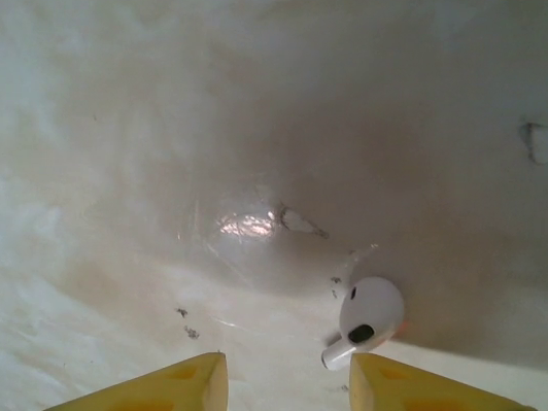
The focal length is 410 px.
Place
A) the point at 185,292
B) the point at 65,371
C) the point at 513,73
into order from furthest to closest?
the point at 65,371 > the point at 185,292 > the point at 513,73

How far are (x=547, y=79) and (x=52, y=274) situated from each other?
14.5cm

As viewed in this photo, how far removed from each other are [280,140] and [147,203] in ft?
0.139

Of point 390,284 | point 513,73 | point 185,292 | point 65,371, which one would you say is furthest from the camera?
point 65,371

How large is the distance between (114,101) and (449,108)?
0.074 metres

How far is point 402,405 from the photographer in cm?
6.5

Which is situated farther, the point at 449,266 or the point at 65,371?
the point at 65,371

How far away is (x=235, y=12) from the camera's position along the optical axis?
0.258 ft

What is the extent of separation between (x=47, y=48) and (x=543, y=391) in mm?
141

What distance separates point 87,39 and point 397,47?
0.222 ft

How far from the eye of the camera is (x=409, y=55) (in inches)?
2.80

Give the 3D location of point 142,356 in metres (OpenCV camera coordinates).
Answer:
(-0.045, 0.052, 0.138)

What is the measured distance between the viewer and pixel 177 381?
0.247 ft

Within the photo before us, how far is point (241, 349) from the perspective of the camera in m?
0.119

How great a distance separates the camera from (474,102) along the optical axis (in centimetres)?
7.0

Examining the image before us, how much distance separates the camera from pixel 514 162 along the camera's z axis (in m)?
0.072

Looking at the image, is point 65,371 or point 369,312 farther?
point 65,371

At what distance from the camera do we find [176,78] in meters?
0.089

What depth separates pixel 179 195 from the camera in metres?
0.102

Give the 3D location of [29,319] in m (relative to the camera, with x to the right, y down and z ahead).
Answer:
(-0.093, 0.043, 0.154)

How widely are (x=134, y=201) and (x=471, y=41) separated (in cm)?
8.5

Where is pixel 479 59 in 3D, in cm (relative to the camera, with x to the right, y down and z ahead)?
(3.5, -2.5, 6.7)
